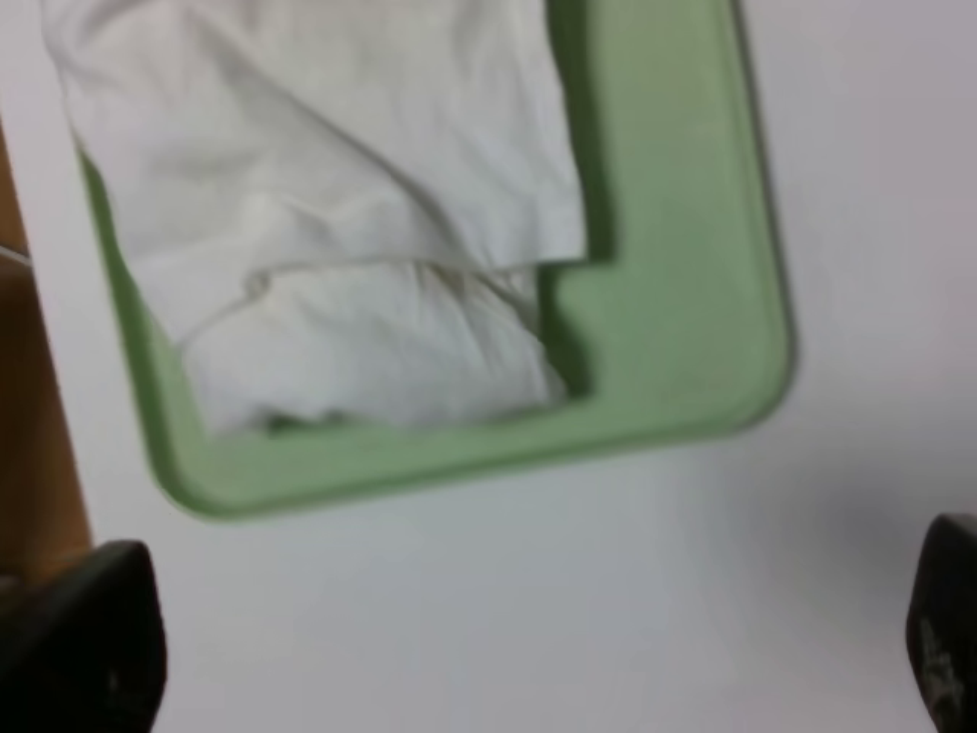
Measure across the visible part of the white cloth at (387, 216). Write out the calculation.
Actual span ~ 16.9 cm
Edge pixels: (115, 216), (582, 216)
Span in the image = 582 - 115 = 467 px
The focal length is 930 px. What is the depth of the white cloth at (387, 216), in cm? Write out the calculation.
Distance from the camera = focal length * actual span / span in the image = 930 * 16.9 / 467 = 33.7 cm
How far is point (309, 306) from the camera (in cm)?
32.3
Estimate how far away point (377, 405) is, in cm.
32.9
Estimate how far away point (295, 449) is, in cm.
37.3
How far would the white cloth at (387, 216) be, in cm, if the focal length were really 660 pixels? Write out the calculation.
Distance from the camera = focal length * actual span / span in the image = 660 * 16.9 / 467 = 23.9 cm
